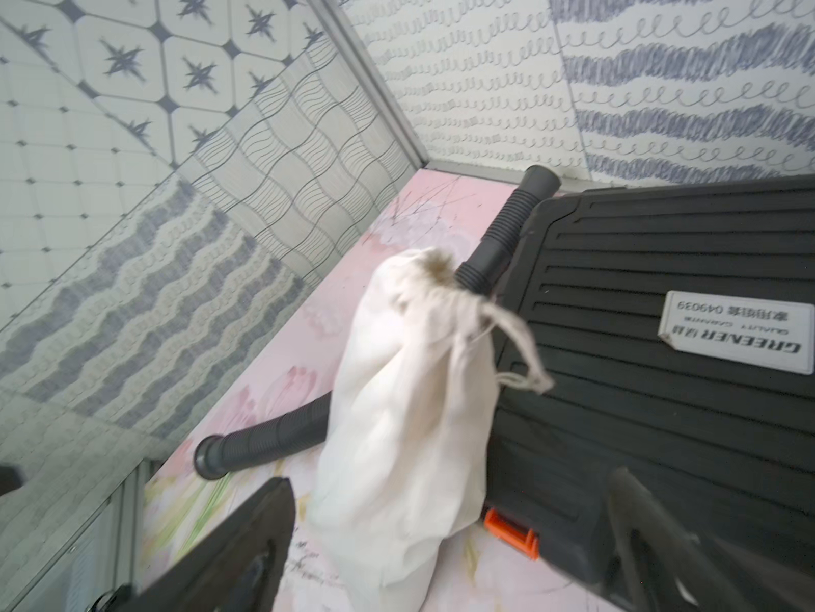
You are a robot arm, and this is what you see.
Question: Still short of the white label after the jaws advance 20 cm straight ahead? True or false?
Answer: False

Question: What lateral offset do the fingertips have to make up to be aligned with the white label in cm? Roughly is fine.
Answer: 18 to the right

Question: Teleop check — nudging the hand 55 cm forward, would it still be short of the black corrugated hose? True or false?
Answer: False

Question: Is the gripper more to the left than the black corrugated hose is? True or false?
Answer: False

